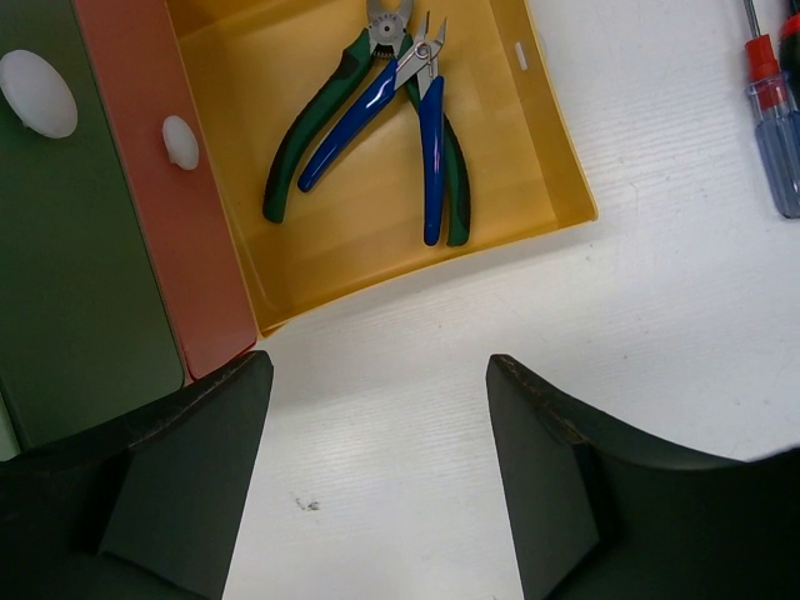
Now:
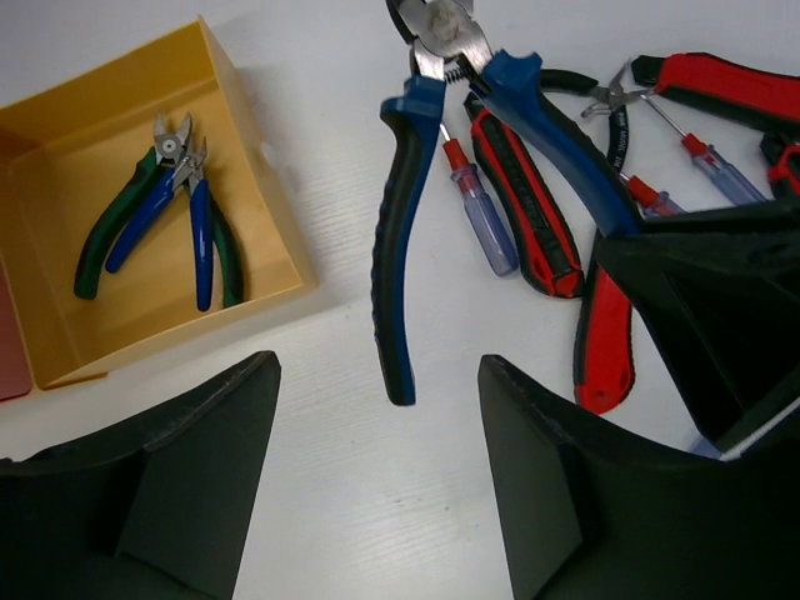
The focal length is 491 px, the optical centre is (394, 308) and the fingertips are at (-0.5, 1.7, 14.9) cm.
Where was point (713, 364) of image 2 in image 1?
out of view
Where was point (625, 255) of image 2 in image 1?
out of view
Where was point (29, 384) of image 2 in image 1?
[254, 329]
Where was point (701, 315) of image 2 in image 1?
out of view
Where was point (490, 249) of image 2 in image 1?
[781, 182]
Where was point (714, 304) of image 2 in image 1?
out of view
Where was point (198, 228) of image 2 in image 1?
[430, 140]
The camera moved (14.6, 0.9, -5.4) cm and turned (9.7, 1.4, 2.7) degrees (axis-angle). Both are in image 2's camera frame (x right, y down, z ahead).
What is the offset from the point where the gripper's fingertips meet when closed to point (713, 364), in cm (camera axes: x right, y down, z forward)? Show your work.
Match in image 1: out of view, so can't triangulate
Depth by eye ≈ 15.3 cm
Right of the camera ≈ 10.1 cm
Down from the camera ≈ 1.8 cm
From the fingertips = (right, down, depth) − fingertips = (10.1, 1.8, 15.3) − (-0.5, 1.7, 14.9) = (10.6, 0.1, 0.4) cm
Would closing now pinch that exact spot? no
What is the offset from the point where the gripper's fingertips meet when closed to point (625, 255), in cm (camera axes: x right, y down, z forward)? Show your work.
Match in image 1: out of view, so can't triangulate
Depth by eye ≈ 16.8 cm
Right of the camera = (x − centre x) × depth / focal length = (625 − 394) × 16.8 / 491 = 7.9 cm
Down from the camera = (y − centre y) × depth / focal length = (255 − 308) × 16.8 / 491 = -1.8 cm
From the fingertips = (right, down, depth) − fingertips = (7.9, -1.8, 16.8) − (-0.5, 1.7, 14.9) = (8.4, -3.5, 1.9) cm
Would closing now pinch that exact spot? no
